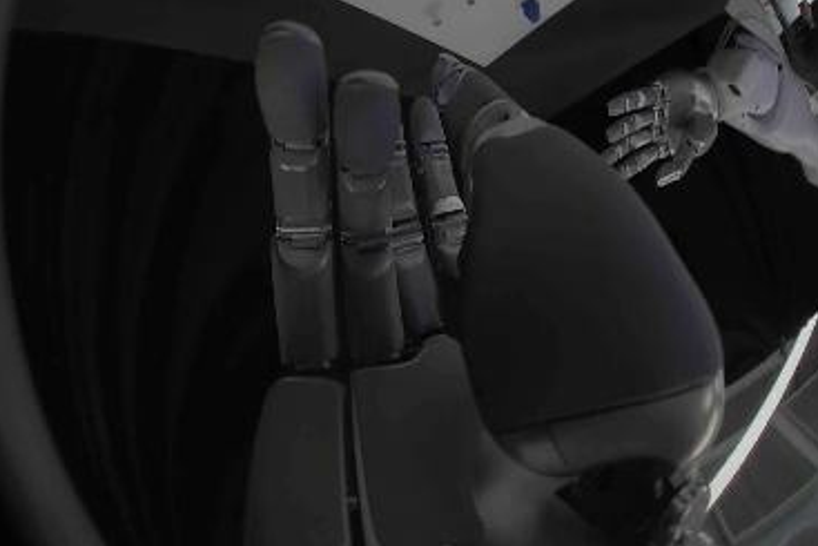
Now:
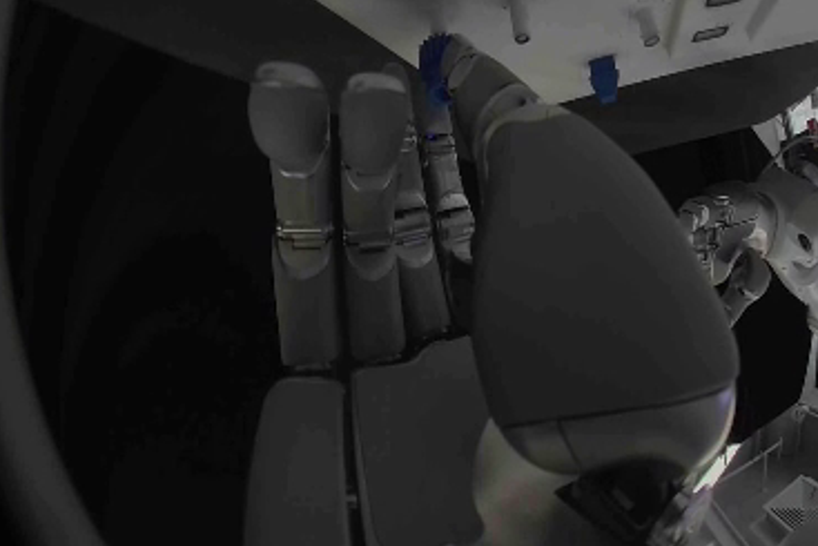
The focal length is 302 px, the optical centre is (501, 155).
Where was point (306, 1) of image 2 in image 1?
[370, 17]
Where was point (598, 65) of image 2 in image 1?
[527, 5]
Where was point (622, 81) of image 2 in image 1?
[546, 12]
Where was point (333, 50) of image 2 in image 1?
[383, 41]
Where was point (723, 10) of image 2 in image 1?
out of view
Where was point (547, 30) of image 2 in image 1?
out of view
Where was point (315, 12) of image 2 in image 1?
[374, 22]
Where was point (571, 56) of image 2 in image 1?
[508, 5]
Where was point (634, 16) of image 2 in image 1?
out of view
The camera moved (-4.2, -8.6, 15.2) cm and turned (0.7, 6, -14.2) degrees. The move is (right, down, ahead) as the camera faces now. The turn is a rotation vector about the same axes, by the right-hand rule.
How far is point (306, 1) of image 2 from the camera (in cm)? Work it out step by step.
Match in image 1: (370, 17)
Lens distortion: too large to triangulate
Depth ≈ 11.3 cm
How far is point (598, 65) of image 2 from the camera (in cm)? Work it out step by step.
Match in image 1: (527, 5)
Lens distortion: too large to triangulate
Depth ≈ 20.3 cm
